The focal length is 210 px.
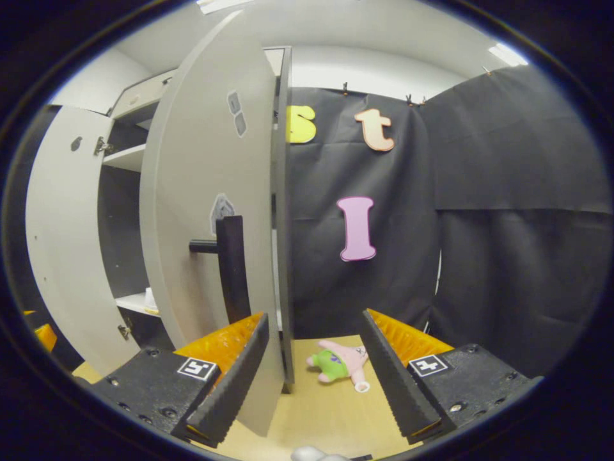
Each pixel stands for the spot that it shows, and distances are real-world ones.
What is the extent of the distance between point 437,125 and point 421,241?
0.697 metres

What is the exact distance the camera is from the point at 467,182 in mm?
658

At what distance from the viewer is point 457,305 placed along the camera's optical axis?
708mm

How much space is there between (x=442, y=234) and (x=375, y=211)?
0.376 metres

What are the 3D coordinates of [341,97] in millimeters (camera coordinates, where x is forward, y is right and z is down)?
(904, 194, -847)

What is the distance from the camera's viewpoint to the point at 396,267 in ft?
2.918

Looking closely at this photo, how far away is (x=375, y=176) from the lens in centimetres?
90.2

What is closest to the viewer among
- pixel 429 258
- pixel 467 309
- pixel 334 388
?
pixel 334 388

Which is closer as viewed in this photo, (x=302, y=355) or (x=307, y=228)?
(x=302, y=355)

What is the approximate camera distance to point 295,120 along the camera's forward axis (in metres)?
0.902

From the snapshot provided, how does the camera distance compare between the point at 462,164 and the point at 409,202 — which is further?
the point at 409,202

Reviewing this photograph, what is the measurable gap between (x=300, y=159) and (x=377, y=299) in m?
0.841

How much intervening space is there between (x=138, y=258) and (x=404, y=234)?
109.5 cm

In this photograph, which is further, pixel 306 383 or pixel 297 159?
pixel 297 159

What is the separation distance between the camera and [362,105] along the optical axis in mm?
906

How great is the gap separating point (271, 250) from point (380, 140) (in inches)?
35.67

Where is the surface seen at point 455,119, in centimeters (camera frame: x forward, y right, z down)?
(62.4, 69.2, -59.7)

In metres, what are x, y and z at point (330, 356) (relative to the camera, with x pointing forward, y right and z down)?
(0.545, 0.076, 0.461)

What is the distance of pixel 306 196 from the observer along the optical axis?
91.3 cm

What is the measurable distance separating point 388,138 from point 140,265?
125.3cm

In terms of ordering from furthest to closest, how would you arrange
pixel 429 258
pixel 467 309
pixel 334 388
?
pixel 429 258
pixel 467 309
pixel 334 388

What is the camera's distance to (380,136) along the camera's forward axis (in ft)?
2.966

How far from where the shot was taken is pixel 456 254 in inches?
29.71
